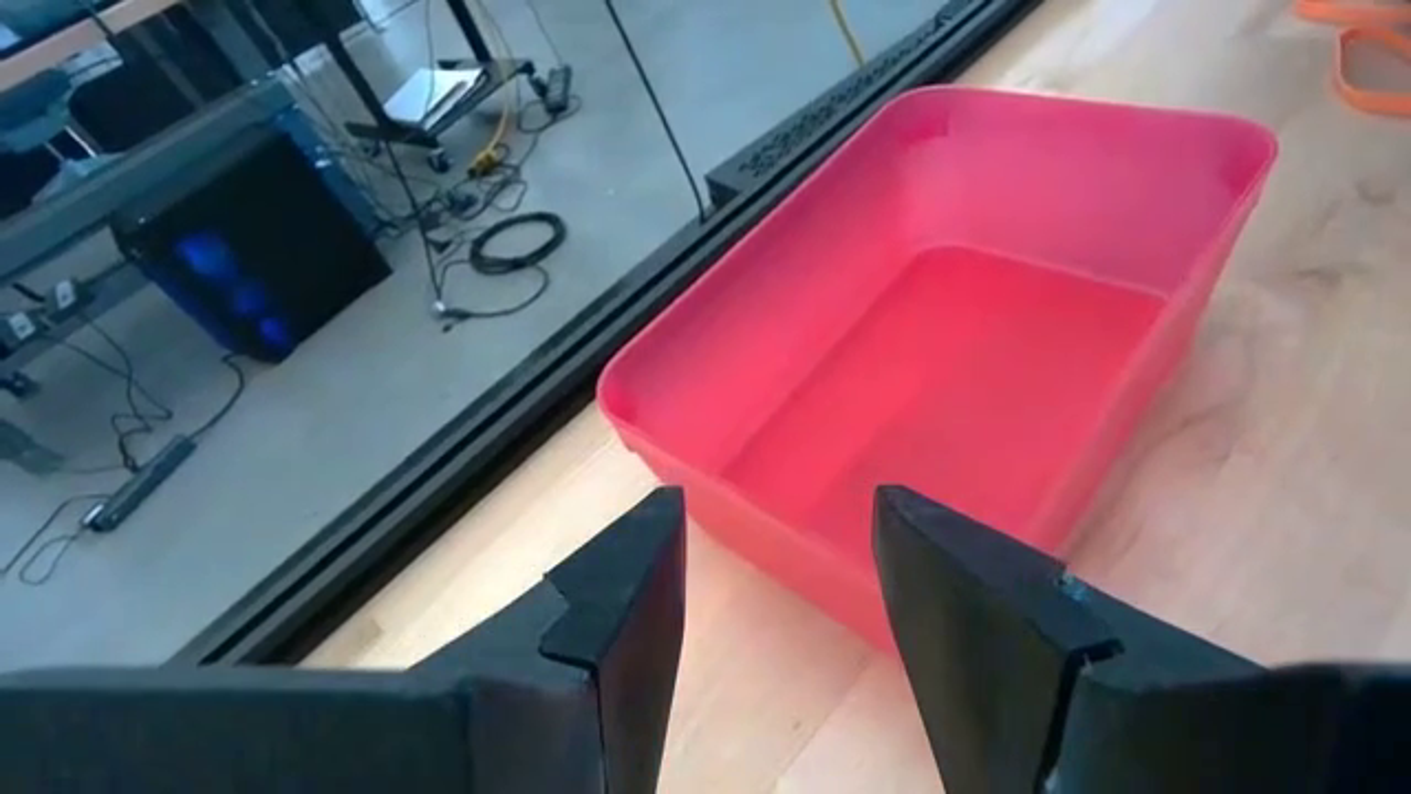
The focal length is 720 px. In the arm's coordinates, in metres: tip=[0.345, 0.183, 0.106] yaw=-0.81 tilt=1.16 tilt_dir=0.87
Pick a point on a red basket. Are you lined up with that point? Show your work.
Red basket: pixel (971, 331)
Where the gripper would land if it went straight down: (855, 772)
Offset right in the picture ≈ 0.067 m
Offset up in the picture ≈ 0.149 m
Picture right, in the arm's axes = (cos(yaw), sin(yaw)) = (cos(-0.81), sin(-0.81)) = (0.689, -0.724)
Picture up, in the arm's axes = (-sin(yaw), cos(yaw)) = (0.724, 0.689)
Move = offset right * picture right + offset up * picture up = 0.067 * (0.689, -0.724) + 0.149 * (0.724, 0.689) = (0.154, 0.054) m
New position = tip + move = (0.345, 0.183) + (0.154, 0.054) = (0.499, 0.237) m
Length of the move = sqrt(0.154^2 + 0.054^2) = 0.163 m
Lined up (within 0.02 m)? 0.163 >= 0.02, so no
